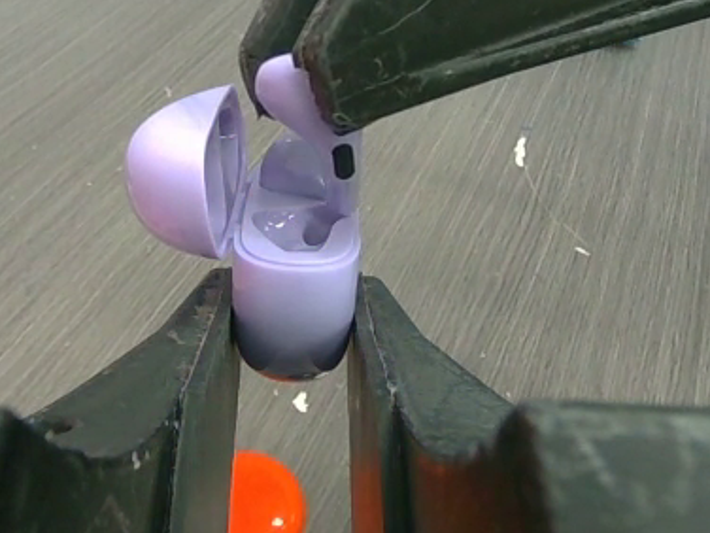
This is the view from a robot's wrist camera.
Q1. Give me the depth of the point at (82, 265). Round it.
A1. About 0.40 m.

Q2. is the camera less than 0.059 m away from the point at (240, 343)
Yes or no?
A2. No.

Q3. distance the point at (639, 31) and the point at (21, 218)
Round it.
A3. About 0.39 m.

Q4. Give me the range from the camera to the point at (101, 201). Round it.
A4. About 0.43 m.

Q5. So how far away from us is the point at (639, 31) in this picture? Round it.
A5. About 0.11 m.

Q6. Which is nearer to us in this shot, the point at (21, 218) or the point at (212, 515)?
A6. The point at (212, 515).

